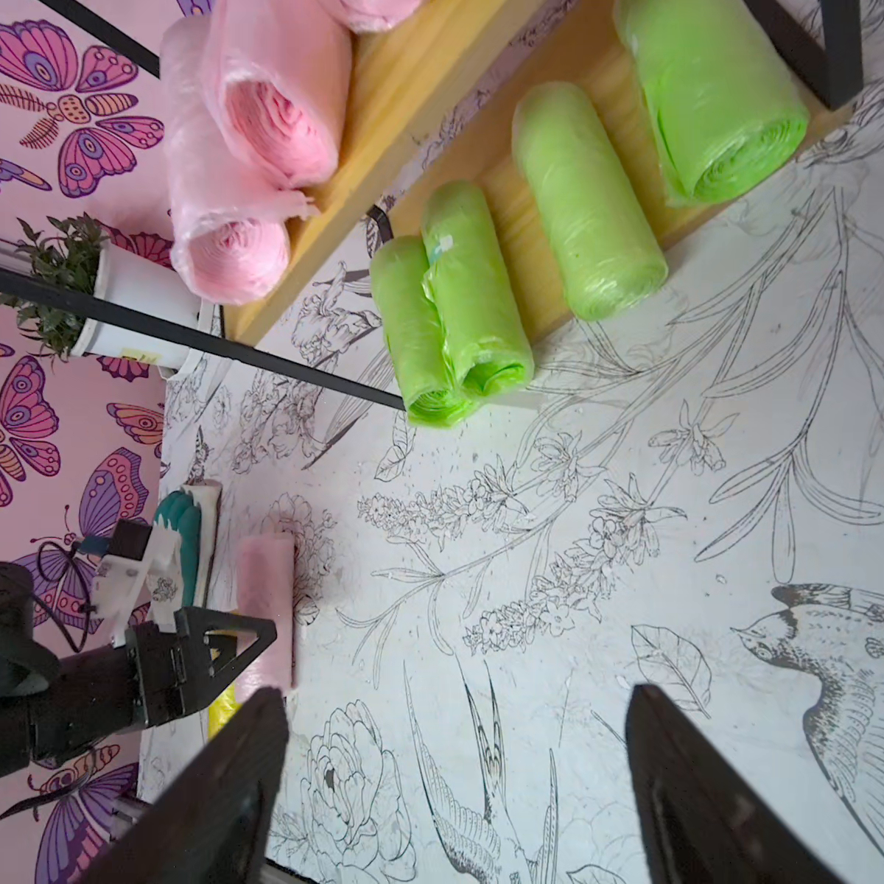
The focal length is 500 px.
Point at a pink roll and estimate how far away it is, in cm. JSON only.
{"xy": [276, 65], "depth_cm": 17.0}
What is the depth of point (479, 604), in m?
0.34
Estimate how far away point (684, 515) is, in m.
0.27
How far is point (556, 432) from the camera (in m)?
0.33
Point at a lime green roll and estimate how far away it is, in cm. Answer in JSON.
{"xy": [728, 115], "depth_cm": 23.2}
